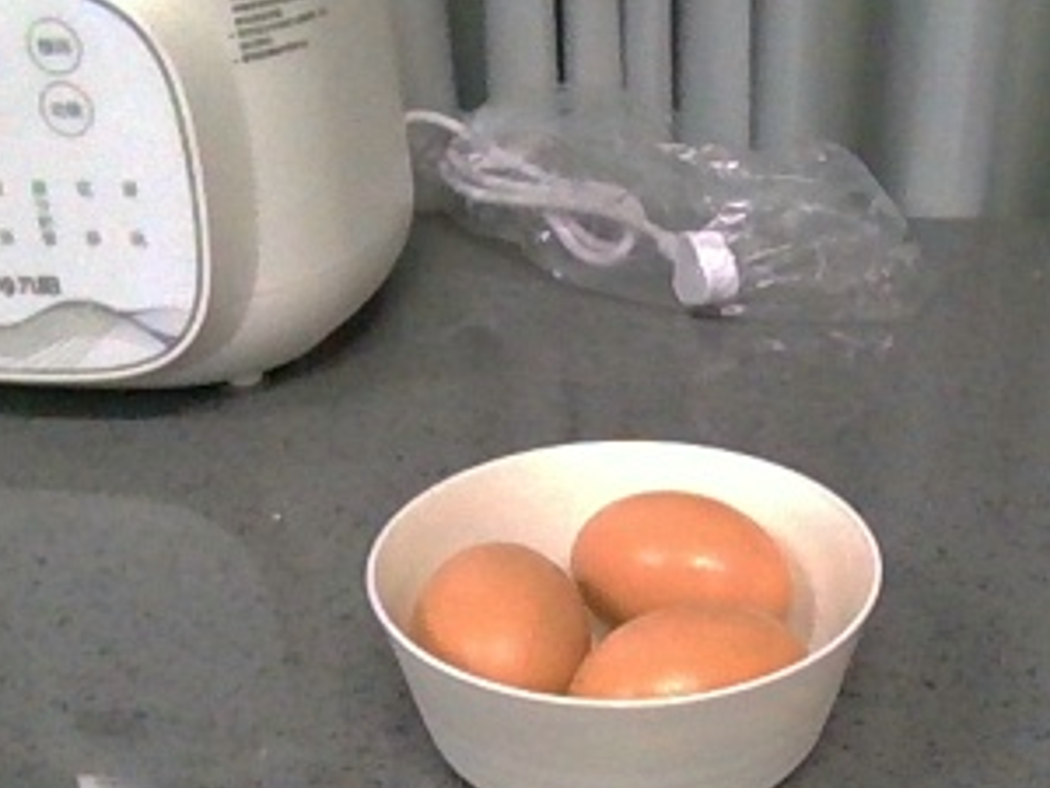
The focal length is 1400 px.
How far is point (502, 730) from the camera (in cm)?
29.1
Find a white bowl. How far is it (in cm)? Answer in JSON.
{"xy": [621, 765], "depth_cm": 28.8}
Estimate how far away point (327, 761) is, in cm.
33.2
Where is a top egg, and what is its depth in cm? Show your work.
Pixel: (652, 551)
Edge pixels: (571, 558), (781, 553)
Apparent size = sqrt((781 - 571)^2 + (558 - 553)^2) = 210 px
Real size: about 5.3 cm
Distance from the camera = focal length * real size / apparent size = 1400 * 5.3 / 210 = 35.3 cm
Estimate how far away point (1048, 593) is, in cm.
39.7
